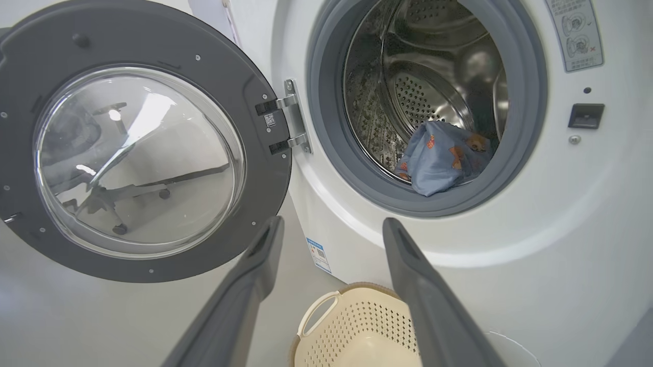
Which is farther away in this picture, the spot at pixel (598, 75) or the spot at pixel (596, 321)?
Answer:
The spot at pixel (596, 321) is farther.
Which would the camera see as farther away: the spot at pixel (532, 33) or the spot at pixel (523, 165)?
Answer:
The spot at pixel (523, 165) is deeper.
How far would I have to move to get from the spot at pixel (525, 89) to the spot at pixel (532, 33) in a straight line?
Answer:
My estimate is 5 centimetres.
